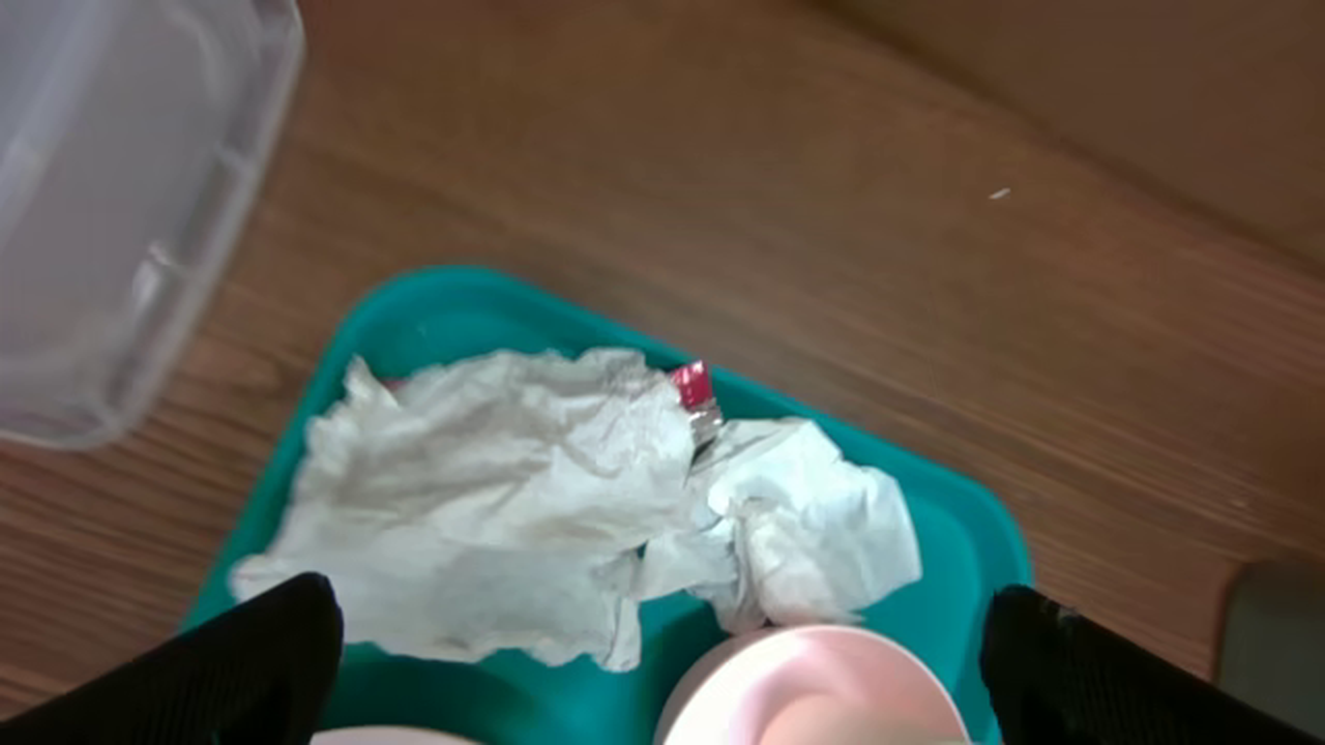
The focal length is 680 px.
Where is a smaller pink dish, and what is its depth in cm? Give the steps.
Location: (831, 681)
Opposite edges: (680, 684), (940, 684)
Apparent size = 940 − 680 = 260 px
Real size ≈ 9.2 cm
Depth = focal length × real size ÷ apparent size = 680 × 9.2 ÷ 260 = 24.1 cm
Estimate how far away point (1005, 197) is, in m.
0.34
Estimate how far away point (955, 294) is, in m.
0.32
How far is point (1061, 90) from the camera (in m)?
0.31
